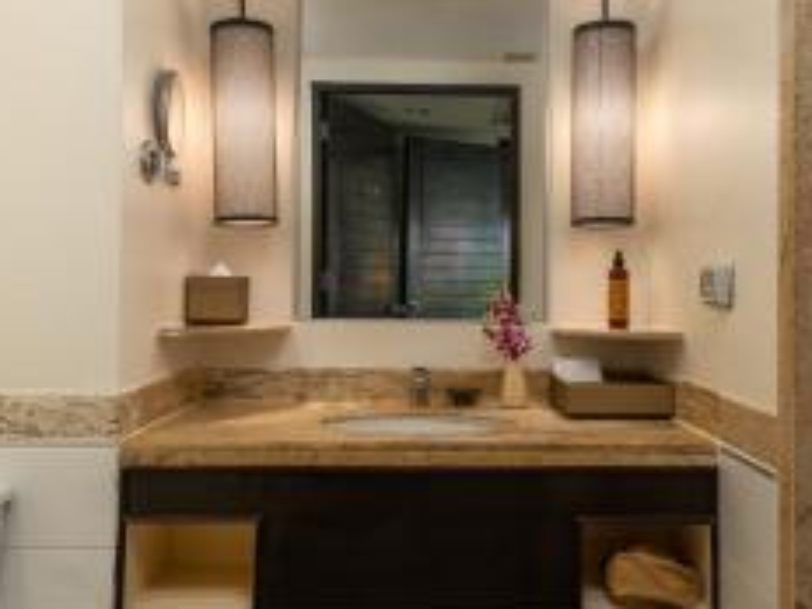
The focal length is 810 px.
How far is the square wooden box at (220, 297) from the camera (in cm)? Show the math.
Edge pixels: (182, 300), (249, 300)
Actual size: about 17.1 cm
Apparent size = 249 - 182 = 67 px
Depth = focal length * actual size / apparent size = 810 * 17.1 / 67 = 206.7 cm
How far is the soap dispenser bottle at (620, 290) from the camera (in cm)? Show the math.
Edge pixels: (618, 249), (618, 330)
Actual size: about 21.6 cm
Apparent size = 330 - 249 = 81 px
Depth = focal length * actual size / apparent size = 810 * 21.6 / 81 = 216.0 cm
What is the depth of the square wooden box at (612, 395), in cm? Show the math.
Edge pixels: (548, 395), (676, 395)
Actual size: about 30.2 cm
Apparent size = 676 - 548 = 128 px
Depth = focal length * actual size / apparent size = 810 * 30.2 / 128 = 191.1 cm
